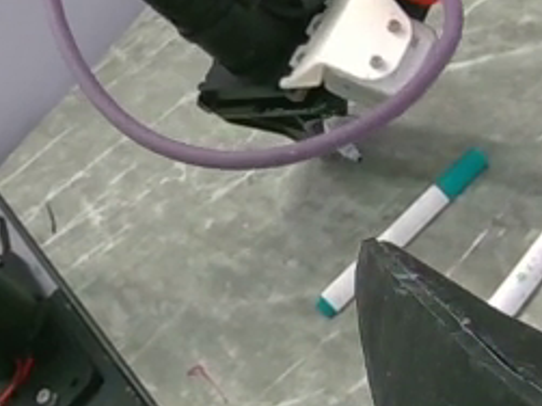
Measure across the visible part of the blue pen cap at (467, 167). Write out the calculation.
Actual span ≈ 3.1 cm
Opposite edges: (443, 192), (482, 153)
Span in the image = sqrt((482 - 443)^2 + (192 - 153)^2) = 55 px
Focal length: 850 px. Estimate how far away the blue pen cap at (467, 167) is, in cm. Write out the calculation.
Depth = focal length * actual span / span in the image = 850 * 3.1 / 55 = 47.9 cm
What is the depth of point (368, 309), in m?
0.14
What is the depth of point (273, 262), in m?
0.52
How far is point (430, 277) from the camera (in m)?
0.12
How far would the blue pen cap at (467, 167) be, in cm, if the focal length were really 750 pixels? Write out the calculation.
Depth = focal length * actual span / span in the image = 750 * 3.1 / 55 = 42.3 cm
